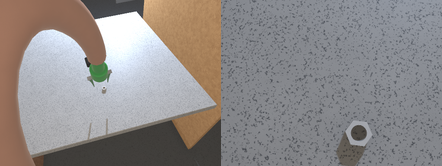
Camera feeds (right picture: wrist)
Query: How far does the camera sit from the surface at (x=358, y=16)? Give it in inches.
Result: 7.6 inches from the camera.
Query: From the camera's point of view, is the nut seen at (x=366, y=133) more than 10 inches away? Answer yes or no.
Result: no
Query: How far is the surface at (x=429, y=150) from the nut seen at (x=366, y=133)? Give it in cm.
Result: roughly 5.8 centimetres
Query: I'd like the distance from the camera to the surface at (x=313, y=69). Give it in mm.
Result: It's about 182 millimetres away.
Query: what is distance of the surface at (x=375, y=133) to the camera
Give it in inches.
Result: Estimated at 6.6 inches.
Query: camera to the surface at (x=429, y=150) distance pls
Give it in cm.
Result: The camera is 16.4 centimetres from the surface at (x=429, y=150).
